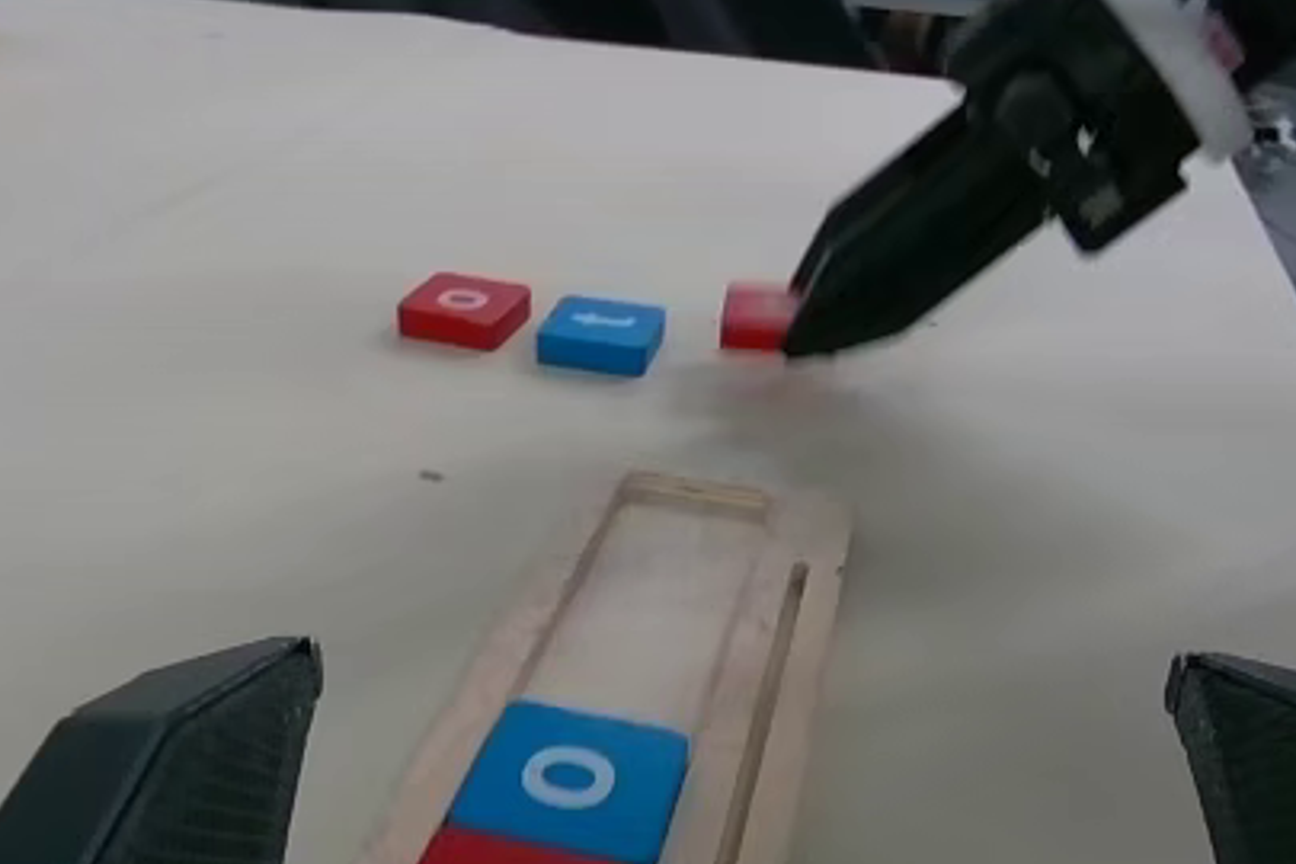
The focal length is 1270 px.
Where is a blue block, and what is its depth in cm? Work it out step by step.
Pixel: (584, 782)
Edges: (483, 749), (670, 814)
Size in pixels = √((670 - 483)² + (814 - 749)²) = 198 px
Real size ≈ 3.3 cm
Distance from the camera = focal length · real size / size in pixels = 1270 · 3.3 / 198 = 21.2 cm
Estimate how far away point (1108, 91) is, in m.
0.27
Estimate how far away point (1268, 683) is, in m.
0.09
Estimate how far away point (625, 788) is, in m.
0.20
